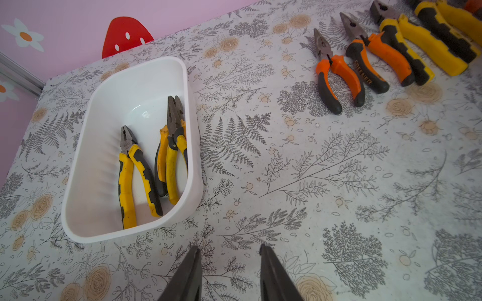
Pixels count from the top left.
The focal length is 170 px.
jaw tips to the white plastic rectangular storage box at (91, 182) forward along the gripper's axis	0.127 m.
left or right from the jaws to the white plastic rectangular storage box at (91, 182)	Left.
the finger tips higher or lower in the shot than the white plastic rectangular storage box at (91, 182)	Lower.
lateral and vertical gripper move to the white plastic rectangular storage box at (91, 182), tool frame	Left by 0.194 m, down by 0.045 m.
